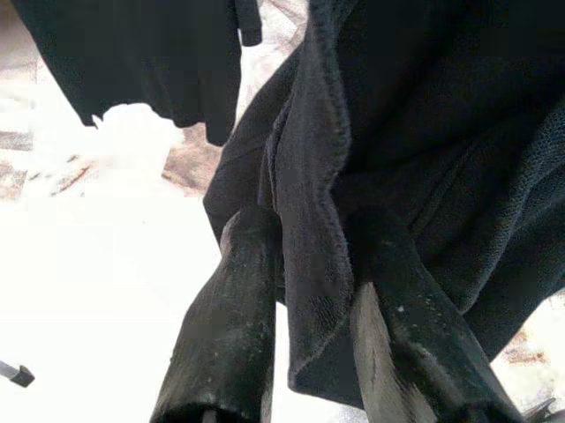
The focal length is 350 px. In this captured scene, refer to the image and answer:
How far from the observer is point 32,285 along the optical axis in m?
0.74

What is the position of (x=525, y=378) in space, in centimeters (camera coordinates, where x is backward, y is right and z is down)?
(-70.8, 49.2, 33.3)

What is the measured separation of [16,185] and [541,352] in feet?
4.08

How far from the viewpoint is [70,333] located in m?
0.70

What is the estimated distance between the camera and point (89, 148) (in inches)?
35.86

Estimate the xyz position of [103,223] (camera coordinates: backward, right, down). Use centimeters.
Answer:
(-81.1, -41.0, 2.3)

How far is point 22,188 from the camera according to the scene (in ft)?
2.78

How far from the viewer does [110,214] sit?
82.2cm

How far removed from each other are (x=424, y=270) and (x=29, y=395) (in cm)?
83.3

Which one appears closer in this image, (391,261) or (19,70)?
(391,261)

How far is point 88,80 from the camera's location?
691 mm

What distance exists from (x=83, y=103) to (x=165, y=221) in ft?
0.99

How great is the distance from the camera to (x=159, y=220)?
2.687ft

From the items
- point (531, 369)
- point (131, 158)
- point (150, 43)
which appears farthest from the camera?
point (131, 158)

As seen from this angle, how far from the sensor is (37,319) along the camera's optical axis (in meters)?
0.71

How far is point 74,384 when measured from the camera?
2.176 ft

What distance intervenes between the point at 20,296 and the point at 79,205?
0.739ft

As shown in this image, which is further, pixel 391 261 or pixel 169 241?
pixel 169 241

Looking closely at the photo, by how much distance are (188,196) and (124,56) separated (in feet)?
1.10

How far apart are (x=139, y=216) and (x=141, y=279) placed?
154mm

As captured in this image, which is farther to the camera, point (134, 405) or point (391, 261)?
point (134, 405)

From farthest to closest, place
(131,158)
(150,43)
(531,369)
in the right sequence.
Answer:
(131,158), (531,369), (150,43)

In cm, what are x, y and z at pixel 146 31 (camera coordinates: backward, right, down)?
(-57.1, -22.0, -29.8)
